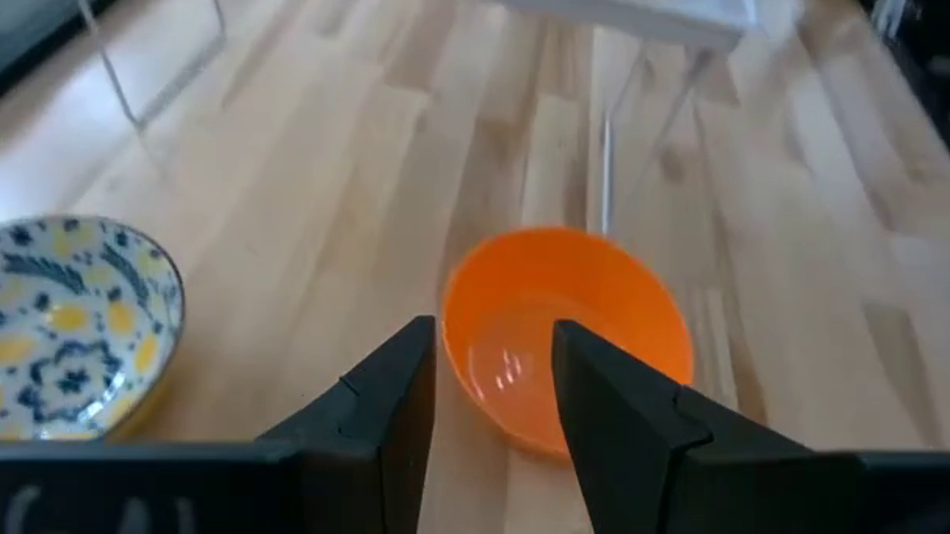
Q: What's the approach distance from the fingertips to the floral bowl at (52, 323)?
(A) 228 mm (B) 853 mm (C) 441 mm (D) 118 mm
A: D
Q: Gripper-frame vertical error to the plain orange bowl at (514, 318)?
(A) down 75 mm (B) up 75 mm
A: A
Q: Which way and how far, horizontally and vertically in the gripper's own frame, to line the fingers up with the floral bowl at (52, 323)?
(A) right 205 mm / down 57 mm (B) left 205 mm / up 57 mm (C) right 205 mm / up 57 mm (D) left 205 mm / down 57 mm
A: D
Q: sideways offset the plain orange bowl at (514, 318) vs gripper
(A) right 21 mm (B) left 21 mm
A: A
